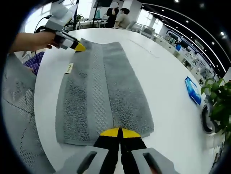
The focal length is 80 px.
depth of the round white worktop at [162, 83]
[A] 0.239 m [B] 0.113 m [C] 0.507 m [D] 0.053 m
A
From where this photo was taken, how far away is the surface at [159, 47]?
[A] 1.183 m [B] 0.208 m [C] 0.663 m [D] 0.372 m
C
Between the round white worktop at [162, 83] and the surface at [141, 132], what's the distance?
[A] 0.199 m [B] 0.141 m
A
Find the depth of the surface at [110, 74].
[A] 0.120 m [B] 0.267 m [C] 0.080 m [D] 0.179 m
D
distance from the surface at [112, 96] to the surface at [159, 47]?
[A] 0.876 m [B] 1.820 m
A
Give me the direct distance from the surface at [108, 87] to the surface at [133, 77].
[A] 0.149 m [B] 0.070 m
B
